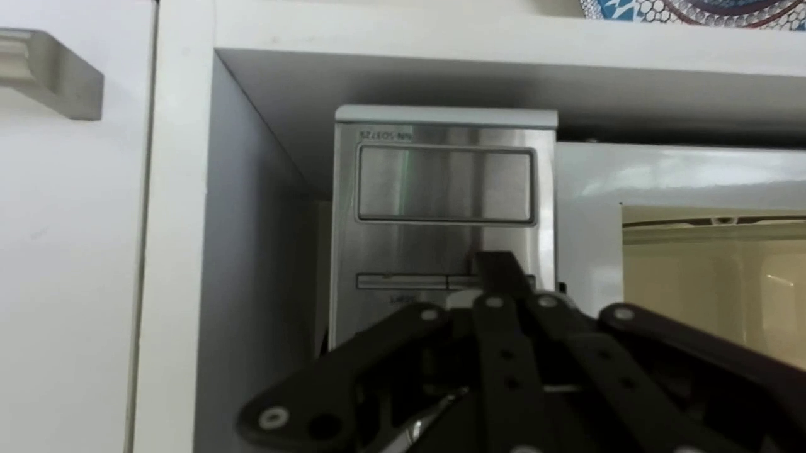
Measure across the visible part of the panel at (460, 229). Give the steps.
True size ≈ 8.5 cm
Edges: (332, 227), (555, 231)
Size in the image = √((555 - 332)² + (231 - 227)²) = 223 px
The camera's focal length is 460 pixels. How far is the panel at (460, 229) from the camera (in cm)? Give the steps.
Distance from the camera = focal length · true size / size in the image = 460 · 8.5 / 223 = 17.5 cm
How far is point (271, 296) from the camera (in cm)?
28.1
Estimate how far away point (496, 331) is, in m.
0.106
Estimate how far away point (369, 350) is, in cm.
10.4
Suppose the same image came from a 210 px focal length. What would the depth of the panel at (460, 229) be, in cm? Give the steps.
Distance from the camera = focal length · true size / size in the image = 210 · 8.5 / 223 = 8.0 cm
